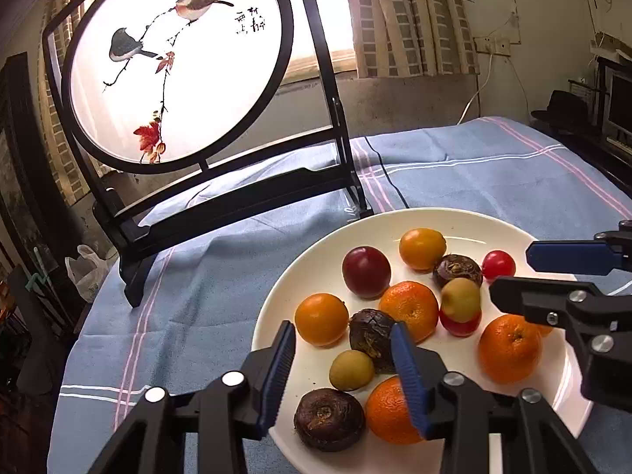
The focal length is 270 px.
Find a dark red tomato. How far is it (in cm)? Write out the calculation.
Position in the image: (364, 265)
Endpoints: (366, 246), (366, 298)
Apparent span = 298 - 246 = 52 px
Physical span ~ 4.2 cm
Depth = focal length * physical span / apparent span = 270 * 4.2 / 52 = 21.8 cm
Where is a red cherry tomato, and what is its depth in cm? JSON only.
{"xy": [461, 330], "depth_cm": 17.1}
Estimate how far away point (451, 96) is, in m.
0.860
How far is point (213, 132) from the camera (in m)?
0.260
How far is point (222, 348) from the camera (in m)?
0.222
